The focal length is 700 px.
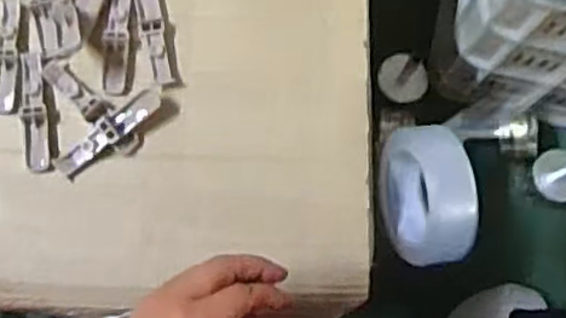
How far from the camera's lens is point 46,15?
57.9 centimetres

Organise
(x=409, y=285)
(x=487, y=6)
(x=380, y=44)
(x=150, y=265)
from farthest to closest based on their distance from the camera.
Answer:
(x=380, y=44) > (x=409, y=285) > (x=487, y=6) > (x=150, y=265)

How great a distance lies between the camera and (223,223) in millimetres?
567

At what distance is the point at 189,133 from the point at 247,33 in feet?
0.34

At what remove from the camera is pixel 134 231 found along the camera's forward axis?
0.56m

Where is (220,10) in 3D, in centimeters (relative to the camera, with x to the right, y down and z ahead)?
(-5.5, -13.1, 61.0)

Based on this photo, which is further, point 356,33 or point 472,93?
point 472,93

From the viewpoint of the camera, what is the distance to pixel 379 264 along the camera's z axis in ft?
2.77

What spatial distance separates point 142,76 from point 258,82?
0.10 metres

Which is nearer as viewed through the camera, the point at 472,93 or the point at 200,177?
the point at 200,177

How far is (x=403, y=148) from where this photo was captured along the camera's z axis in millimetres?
582

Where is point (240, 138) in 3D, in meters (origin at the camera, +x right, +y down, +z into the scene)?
(-0.036, -0.017, 0.585)

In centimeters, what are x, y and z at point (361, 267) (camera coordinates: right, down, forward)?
(6.1, 8.6, 56.0)

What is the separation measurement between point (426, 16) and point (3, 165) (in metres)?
0.59

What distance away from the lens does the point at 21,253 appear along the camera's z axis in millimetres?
550

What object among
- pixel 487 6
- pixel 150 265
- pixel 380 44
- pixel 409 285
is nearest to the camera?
pixel 150 265

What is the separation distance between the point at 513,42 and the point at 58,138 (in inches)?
18.00

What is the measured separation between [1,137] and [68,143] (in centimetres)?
5.4

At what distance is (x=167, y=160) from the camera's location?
0.57 m

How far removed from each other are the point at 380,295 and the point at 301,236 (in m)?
0.31

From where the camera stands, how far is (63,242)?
1.811 feet

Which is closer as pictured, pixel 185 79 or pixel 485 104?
pixel 185 79

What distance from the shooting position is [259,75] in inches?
23.52
